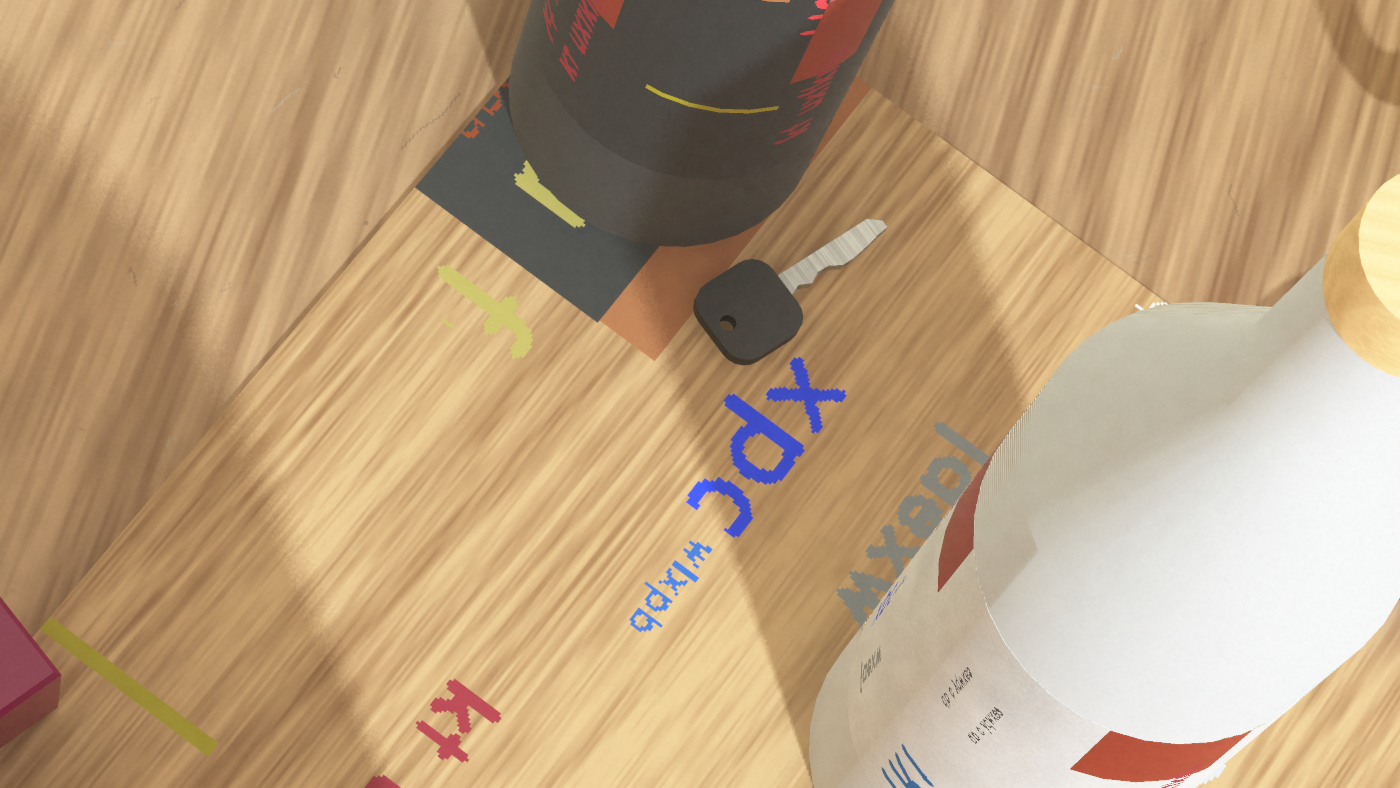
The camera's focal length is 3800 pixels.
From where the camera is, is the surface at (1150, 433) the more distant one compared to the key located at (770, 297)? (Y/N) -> N
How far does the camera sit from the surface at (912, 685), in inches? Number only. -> 30.7
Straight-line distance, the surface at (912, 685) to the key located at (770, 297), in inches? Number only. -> 5.9
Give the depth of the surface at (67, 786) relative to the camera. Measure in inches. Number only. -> 32.8
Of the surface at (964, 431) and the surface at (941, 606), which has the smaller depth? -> surface at (941, 606)
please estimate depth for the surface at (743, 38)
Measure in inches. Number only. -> 31.5
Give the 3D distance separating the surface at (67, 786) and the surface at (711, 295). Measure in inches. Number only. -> 7.5
